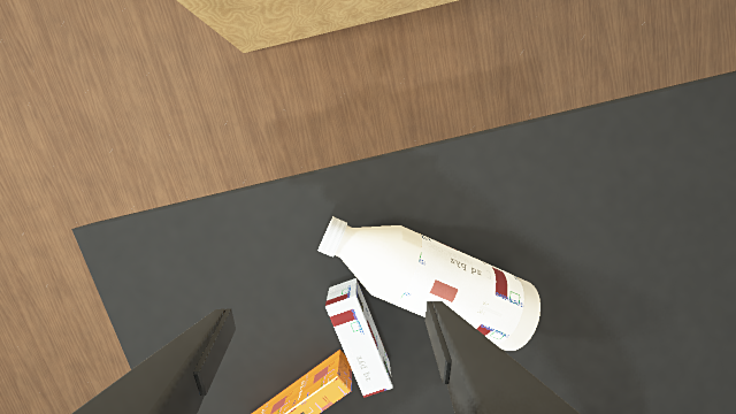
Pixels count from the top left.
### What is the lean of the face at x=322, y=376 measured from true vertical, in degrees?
0

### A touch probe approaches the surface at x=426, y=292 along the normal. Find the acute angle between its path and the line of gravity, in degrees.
5

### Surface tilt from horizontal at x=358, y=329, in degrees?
0

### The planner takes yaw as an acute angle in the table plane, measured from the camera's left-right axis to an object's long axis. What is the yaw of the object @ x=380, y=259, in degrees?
24

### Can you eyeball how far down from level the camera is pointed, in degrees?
79

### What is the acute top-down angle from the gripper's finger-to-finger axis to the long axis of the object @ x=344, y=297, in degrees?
71

